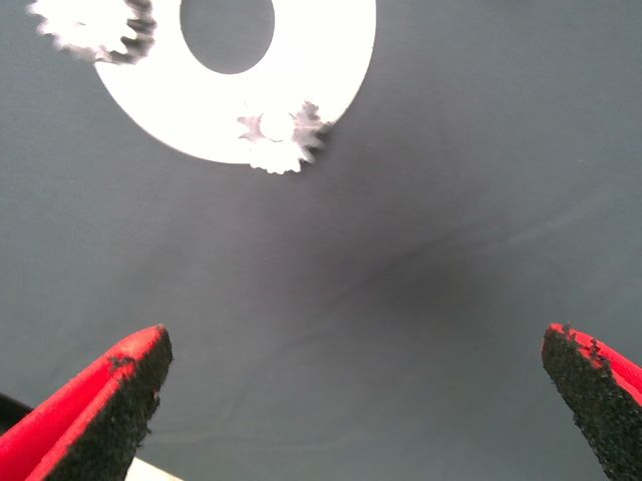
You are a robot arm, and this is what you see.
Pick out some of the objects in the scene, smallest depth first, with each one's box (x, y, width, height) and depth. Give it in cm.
1. silver metal gear: [26, 0, 129, 63], 15.9 cm
2. white ring plate: [95, 0, 281, 163], 18.5 cm
3. silver metal gear: [238, 101, 93, 73], 18.5 cm

